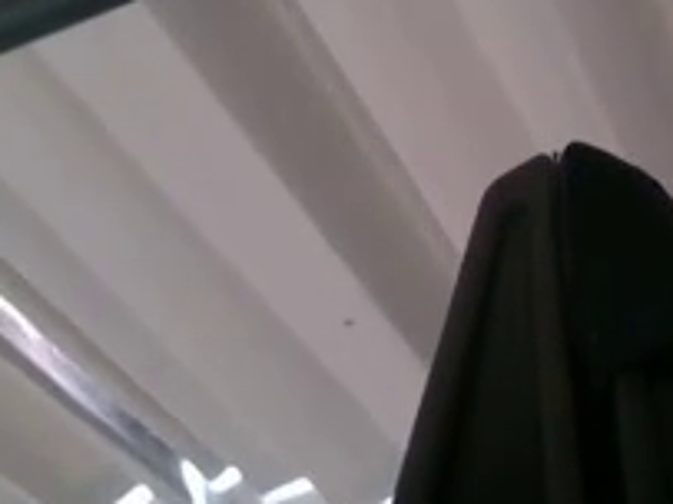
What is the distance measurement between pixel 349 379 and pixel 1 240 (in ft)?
1.410

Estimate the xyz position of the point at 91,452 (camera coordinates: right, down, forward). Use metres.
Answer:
(-0.320, 0.266, 1.496)

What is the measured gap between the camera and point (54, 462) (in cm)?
152.4

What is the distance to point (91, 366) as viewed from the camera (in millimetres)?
1331

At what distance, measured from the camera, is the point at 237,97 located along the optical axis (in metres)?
0.971

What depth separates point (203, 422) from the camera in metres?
1.415

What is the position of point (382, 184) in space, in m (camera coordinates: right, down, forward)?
(0.047, -0.066, 1.039)

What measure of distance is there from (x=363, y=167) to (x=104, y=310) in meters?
0.381

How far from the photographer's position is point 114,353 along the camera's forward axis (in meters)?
1.300

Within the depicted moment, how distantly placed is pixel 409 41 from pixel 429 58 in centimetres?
2.3

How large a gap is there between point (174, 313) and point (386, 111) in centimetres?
40.4

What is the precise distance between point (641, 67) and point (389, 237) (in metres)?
0.316

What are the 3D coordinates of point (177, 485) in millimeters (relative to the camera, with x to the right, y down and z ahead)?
(-210, 316, 1511)

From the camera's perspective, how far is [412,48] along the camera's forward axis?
90.3 cm

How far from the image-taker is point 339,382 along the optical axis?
1.332 m

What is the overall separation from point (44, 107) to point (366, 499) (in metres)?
0.757

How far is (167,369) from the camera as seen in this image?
1328mm

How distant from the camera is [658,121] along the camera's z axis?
0.957m
